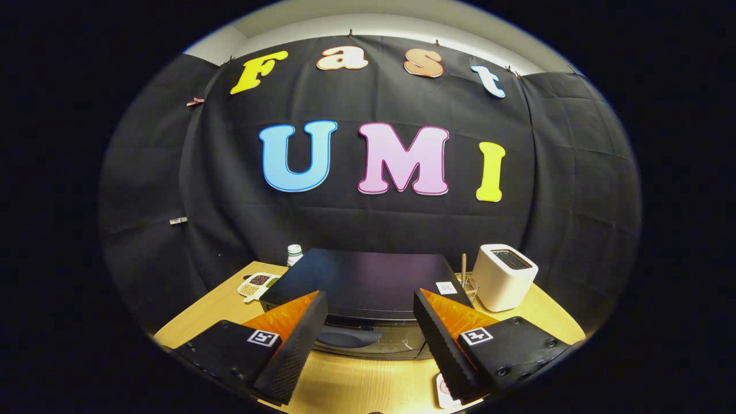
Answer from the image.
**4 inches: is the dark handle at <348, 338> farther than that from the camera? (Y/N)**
Y

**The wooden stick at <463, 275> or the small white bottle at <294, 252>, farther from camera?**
Probably the wooden stick.

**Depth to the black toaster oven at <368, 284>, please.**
The depth is 11.1 inches.

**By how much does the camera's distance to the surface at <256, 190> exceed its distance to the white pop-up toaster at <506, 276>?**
By about 12.7 inches.

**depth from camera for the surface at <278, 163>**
Maybe 26.1 inches.

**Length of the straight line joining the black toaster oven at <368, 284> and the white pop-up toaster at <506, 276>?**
roughly 13.6 inches

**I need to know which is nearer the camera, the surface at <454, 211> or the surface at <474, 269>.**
The surface at <474, 269> is closer.

